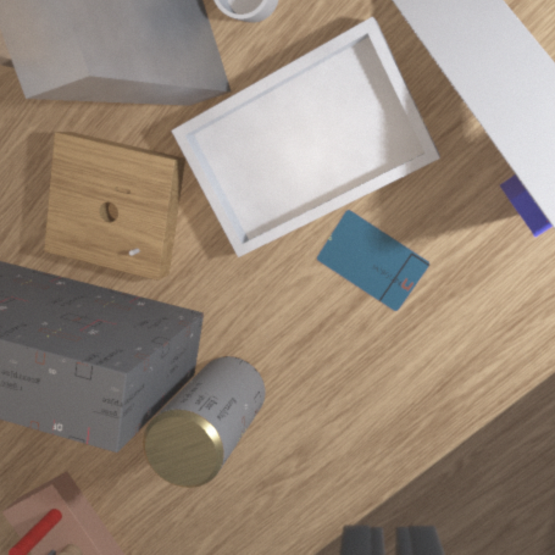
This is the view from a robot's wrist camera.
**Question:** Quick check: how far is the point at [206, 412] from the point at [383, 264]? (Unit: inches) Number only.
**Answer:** 8

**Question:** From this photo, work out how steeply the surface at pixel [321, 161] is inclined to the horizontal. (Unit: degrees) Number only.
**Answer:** 0

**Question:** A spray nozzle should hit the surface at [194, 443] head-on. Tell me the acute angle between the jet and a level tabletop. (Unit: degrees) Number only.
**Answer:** 90

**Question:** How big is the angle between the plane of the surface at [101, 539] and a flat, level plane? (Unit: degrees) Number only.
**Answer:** 90

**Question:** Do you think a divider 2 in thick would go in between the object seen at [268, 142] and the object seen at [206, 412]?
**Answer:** Yes.

